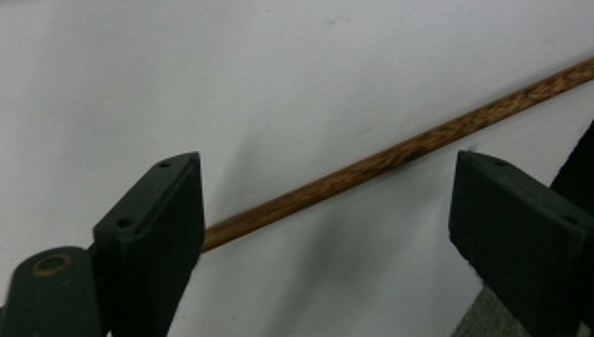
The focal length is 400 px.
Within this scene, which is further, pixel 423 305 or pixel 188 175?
pixel 423 305

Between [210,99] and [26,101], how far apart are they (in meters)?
0.058

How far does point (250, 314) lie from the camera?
126 mm

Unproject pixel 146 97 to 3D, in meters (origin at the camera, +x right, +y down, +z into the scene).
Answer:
(-0.045, -0.021, 0.116)

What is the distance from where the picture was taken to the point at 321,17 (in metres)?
0.107

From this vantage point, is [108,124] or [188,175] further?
[108,124]

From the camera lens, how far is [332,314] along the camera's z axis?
0.405ft

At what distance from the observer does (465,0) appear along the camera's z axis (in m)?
0.103

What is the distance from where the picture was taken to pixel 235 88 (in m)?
0.113

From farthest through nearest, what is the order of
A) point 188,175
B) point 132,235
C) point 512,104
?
point 512,104
point 188,175
point 132,235

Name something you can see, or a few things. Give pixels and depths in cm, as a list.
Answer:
- thin brown wooden chopstick (421, 144): 11.1 cm

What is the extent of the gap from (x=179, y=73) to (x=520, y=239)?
0.311 feet

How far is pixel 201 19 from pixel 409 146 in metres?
0.069

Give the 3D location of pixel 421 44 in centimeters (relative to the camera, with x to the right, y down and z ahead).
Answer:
(3.4, -3.4, 10.6)

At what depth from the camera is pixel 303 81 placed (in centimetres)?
11.1

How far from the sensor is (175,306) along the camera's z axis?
3.11 inches

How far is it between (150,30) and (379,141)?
2.89 inches

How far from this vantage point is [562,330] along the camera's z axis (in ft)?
0.215
